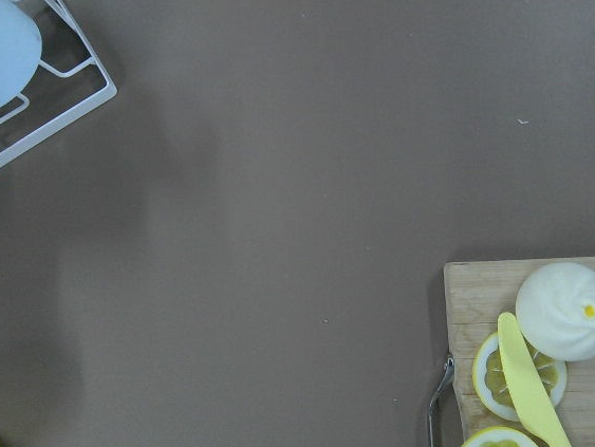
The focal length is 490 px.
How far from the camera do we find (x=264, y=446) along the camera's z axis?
335 millimetres

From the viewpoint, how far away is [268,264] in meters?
0.353

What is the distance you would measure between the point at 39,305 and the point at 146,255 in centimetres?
8.5

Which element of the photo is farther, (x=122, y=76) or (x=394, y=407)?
(x=122, y=76)

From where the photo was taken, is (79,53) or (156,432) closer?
(156,432)

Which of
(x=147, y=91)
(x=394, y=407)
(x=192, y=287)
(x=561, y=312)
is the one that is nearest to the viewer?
(x=561, y=312)

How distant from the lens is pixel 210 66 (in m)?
0.380

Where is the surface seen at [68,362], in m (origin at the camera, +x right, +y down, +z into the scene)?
(-0.163, 0.099, 0.354)

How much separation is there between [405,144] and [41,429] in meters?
0.328

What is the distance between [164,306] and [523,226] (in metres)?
0.262

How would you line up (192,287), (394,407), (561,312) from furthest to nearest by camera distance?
1. (192,287)
2. (394,407)
3. (561,312)

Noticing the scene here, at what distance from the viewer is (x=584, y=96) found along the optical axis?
35.3 centimetres

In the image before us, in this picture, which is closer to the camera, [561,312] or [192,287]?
[561,312]

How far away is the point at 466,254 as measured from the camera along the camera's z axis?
0.344 metres

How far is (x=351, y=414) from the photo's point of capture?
13.12 inches

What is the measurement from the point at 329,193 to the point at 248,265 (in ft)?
0.256

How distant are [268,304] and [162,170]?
0.128m

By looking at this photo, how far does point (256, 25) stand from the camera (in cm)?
38.2

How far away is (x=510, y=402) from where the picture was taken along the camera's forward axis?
1.009 ft

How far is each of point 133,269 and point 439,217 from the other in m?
0.224

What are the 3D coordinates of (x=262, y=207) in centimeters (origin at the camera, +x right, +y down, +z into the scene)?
(-2.5, -1.2, 36.0)

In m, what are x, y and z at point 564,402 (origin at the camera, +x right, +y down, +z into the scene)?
(0.172, 0.115, 0.311)

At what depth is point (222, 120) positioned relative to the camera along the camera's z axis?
372 mm
